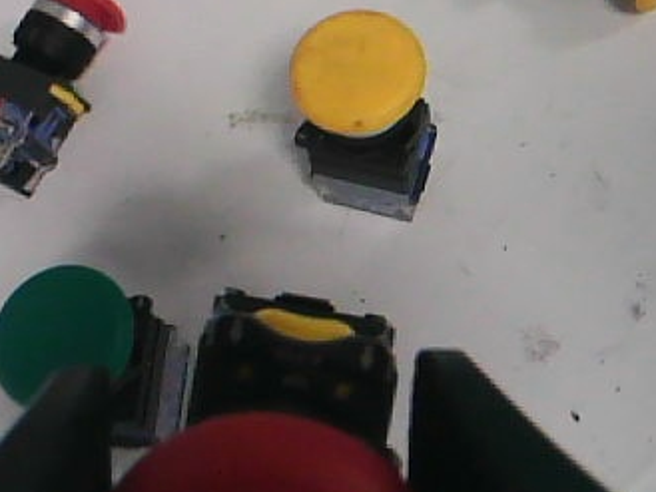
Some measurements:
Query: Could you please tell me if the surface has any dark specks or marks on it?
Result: Yes, there are some dark specks and smudges on the pale surface.
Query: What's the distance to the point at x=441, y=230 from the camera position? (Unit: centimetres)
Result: Around 31.5 cm.
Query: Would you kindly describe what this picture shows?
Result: Several push-button switches with coloured caps and black bodies lie on a pale, slightly marked surface, with dark gripper fingers at the bottom edge.
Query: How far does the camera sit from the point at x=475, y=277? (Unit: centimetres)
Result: Around 30.9 cm.
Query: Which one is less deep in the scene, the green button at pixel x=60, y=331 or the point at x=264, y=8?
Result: The green button at pixel x=60, y=331.
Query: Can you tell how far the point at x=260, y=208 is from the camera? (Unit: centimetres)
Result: Around 32.5 cm.
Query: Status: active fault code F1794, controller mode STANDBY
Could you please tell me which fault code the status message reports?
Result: The reported fault code is F1794.
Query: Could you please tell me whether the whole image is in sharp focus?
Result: No, the image is somewhat soft, and the things closest to the camera at the bottom are blurry.
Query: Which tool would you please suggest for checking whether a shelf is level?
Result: A spirit level
